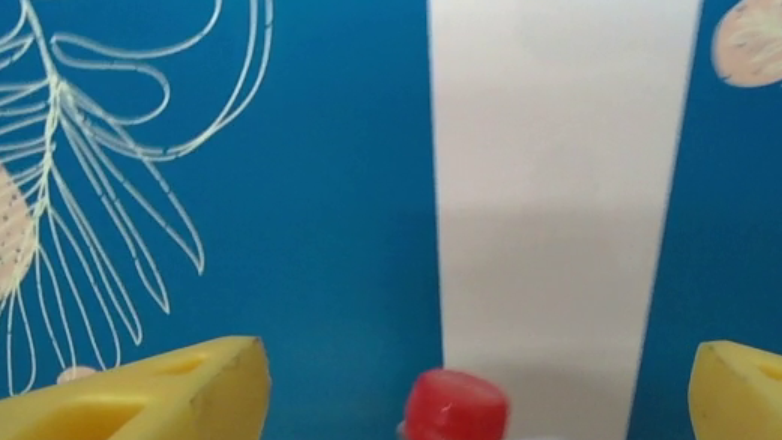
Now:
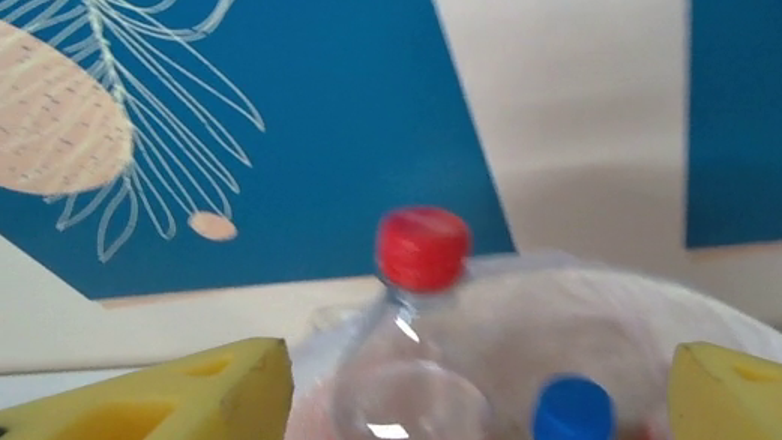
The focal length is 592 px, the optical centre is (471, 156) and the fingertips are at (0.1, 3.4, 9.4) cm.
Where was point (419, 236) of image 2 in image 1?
[461, 401]
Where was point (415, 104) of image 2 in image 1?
[382, 268]
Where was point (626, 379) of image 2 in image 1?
out of view
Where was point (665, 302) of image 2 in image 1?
out of view
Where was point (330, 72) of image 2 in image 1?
[302, 219]
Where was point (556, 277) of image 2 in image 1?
out of view
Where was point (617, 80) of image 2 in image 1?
[588, 274]
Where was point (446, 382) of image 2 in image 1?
out of view
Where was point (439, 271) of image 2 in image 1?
out of view
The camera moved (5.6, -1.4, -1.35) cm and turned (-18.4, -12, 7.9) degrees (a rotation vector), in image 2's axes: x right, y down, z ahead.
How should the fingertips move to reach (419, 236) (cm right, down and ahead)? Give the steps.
Match in image 1: (461, 401)
Lens distortion: small
Corrected for the turn = (461, 401) rotated by (18.4, 12, -7.9) degrees = (603, 192)
Shift in x = 603 - 419 = 184 px
Pixels from centre = 603 - 471 = 132 px
Depth = (focal length × move right - pixels from centre × move ahead) / shift = (592 × 5.6 - 132 × (-1.35)) / 184 = (3315.2 - (-178.2)) / 184 = 3493.4 / 184 = 19.0 cm
Right of the camera = (x - centre x) × depth / focal length = (419 - 471) × 19.0 / 592 = -1.7 cm
Down from the camera = (y - centre y) × depth / focal length = (236 - 156) × 19.0 / 592 = 2.6 cm
From the fingertips = (right, down, depth) - fingertips = (-1.7, 2.6, 19.0) - (0.1, 3.4, 9.4) = (-1.8, -0.8, 9.6) cm
Would the fingertips close on that exact spot? no
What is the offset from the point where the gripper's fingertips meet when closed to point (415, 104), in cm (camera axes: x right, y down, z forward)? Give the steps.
Match in image 1: (382, 268)
Lens distortion: small
Corrected for the turn = (382, 268) rotated by (18.4, 12, -7.9) degrees = (510, 78)
Shift in x = 510 - 415 = 95 px
Pixels from centre = 510 - 471 = 39 px
Depth = (focal length × move right - pixels from centre × move ahead) / shift = (592 × 5.6 - 39 × (-1.35)) / 95 = (3315.2 - (-52.65)) / 95 = 3367.85 / 95 = 35.5 cm
Right of the camera = (x - centre x) × depth / focal length = (415 - 471) × 35.5 / 592 = -3.4 cm
Down from the camera = (y - centre y) × depth / focal length = (104 - 156) × 35.5 / 592 = -3.1 cm
From the fingertips = (right, down, depth) - fingertips = (-3.4, -3.1, 35.5) - (0.1, 3.4, 9.4) = (-3.5, -6.5, 26.1) cm
Would the fingertips close on that exact spot? no
